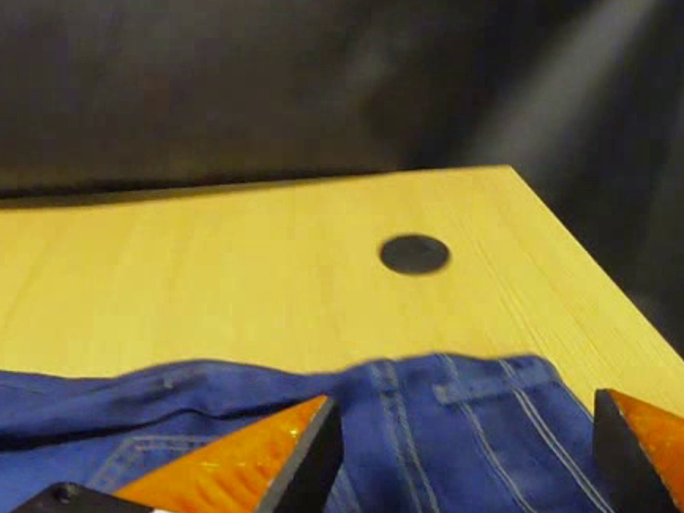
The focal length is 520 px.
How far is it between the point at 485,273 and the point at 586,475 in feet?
0.653

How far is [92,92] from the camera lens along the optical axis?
0.350 metres

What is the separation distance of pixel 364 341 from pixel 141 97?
27.1cm

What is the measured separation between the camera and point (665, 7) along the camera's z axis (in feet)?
1.466

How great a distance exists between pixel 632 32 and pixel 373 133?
348 mm

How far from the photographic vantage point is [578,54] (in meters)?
0.476

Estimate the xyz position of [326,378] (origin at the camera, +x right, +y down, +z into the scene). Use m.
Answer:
(-0.011, 0.071, 0.255)

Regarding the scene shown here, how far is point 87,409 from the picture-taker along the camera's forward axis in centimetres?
22.6

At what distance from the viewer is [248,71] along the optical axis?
0.378 m

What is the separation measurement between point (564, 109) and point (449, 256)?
29.0cm

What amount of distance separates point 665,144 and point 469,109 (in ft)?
1.048

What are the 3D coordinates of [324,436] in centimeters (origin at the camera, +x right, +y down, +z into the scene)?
(-0.8, 5.9, 13.8)

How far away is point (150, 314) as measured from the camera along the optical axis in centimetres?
31.7

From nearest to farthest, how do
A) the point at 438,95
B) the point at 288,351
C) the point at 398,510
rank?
the point at 398,510
the point at 288,351
the point at 438,95

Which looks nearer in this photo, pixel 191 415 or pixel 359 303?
pixel 191 415

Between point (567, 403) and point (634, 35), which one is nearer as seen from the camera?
point (567, 403)

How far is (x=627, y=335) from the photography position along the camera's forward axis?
297mm

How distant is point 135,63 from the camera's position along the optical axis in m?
0.345

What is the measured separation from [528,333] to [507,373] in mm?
72

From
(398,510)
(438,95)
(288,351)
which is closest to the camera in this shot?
(398,510)

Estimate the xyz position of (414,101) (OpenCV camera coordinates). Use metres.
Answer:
(0.066, -0.167, 0.457)

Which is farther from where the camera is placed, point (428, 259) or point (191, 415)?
point (428, 259)

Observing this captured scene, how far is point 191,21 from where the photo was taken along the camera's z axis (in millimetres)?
333
